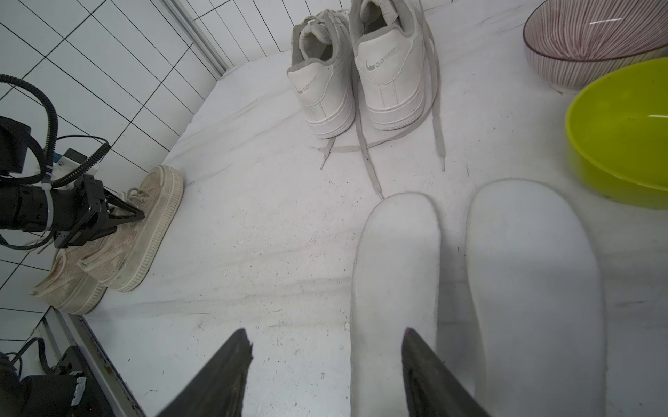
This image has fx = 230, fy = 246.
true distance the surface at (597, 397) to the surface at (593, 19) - 324mm
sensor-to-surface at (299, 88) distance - 311mm
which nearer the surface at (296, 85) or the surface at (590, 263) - the surface at (590, 263)
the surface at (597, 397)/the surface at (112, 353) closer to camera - the surface at (597, 397)
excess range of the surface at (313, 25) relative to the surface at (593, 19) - 99mm
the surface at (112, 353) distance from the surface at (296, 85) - 483mm
